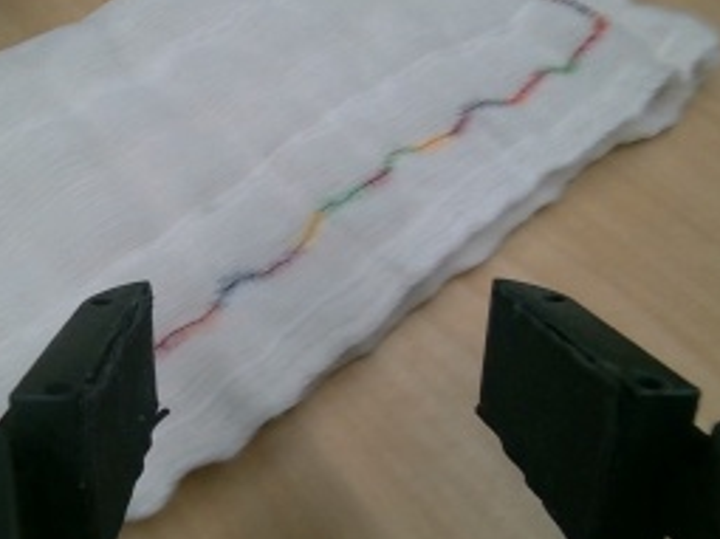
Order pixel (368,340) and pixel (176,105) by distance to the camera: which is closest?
pixel (368,340)
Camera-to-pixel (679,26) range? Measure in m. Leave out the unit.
0.228
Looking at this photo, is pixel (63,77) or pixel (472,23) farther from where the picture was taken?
pixel (472,23)
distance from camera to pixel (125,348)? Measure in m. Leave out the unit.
0.078
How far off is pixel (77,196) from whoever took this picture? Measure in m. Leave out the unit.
0.166
